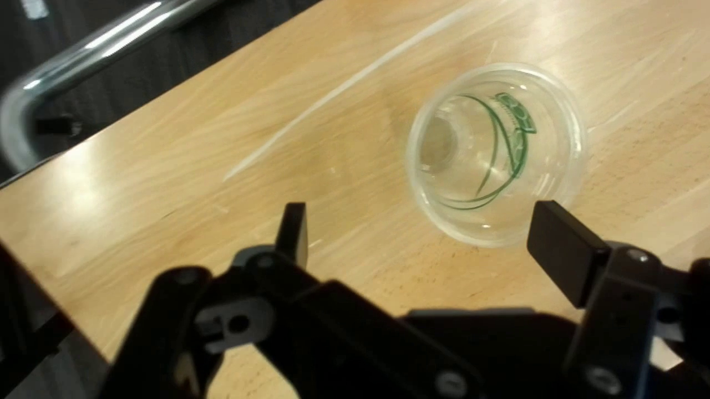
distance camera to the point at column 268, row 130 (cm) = 31
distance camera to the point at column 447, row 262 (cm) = 34
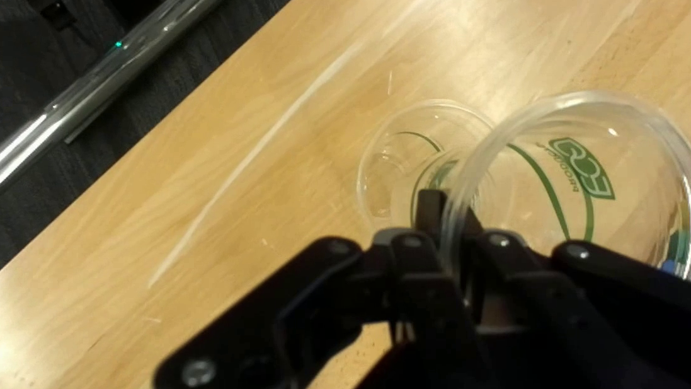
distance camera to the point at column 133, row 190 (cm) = 32
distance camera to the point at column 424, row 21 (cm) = 37
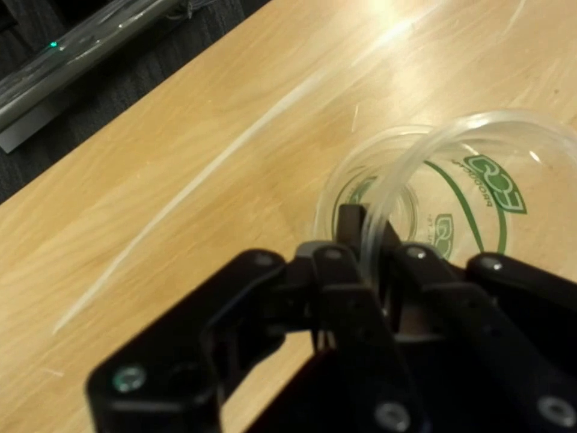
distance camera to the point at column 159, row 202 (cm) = 27
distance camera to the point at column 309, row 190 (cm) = 29
